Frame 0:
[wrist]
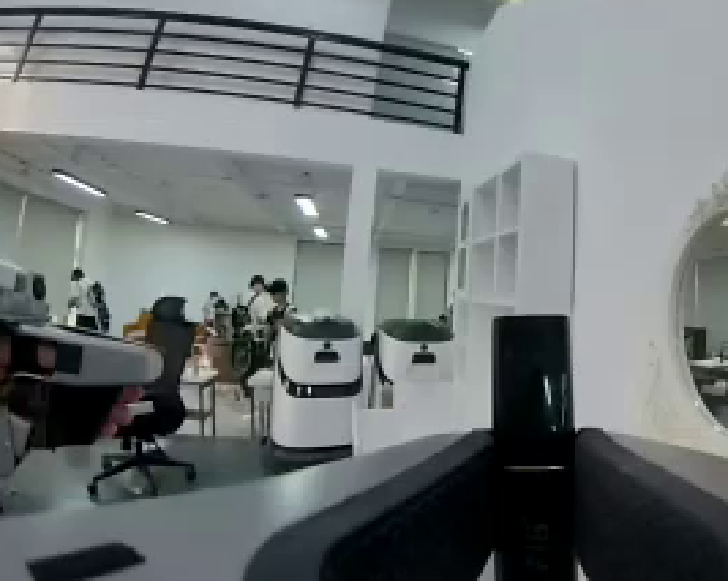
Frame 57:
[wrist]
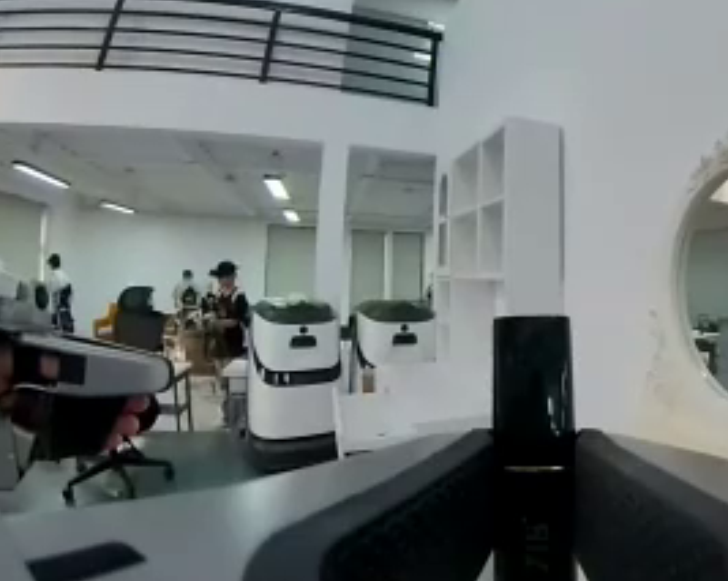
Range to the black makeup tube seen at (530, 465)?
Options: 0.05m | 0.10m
0.10m
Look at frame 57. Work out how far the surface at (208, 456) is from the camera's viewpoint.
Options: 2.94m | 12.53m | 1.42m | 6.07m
2.94m
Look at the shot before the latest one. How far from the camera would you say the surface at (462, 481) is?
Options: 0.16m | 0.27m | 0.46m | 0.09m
0.09m
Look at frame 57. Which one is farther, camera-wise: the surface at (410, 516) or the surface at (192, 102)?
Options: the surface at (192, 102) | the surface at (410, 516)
the surface at (192, 102)
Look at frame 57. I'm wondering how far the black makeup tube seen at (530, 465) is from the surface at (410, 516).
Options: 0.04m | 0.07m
0.04m
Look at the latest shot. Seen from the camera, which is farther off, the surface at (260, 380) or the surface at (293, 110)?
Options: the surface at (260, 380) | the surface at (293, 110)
the surface at (293, 110)
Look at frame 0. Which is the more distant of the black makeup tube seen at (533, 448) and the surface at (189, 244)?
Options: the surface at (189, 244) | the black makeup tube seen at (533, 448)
the surface at (189, 244)
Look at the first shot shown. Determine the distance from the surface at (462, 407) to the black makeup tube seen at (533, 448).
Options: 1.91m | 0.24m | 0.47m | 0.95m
1.91m
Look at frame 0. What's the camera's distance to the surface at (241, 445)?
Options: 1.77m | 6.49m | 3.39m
3.39m
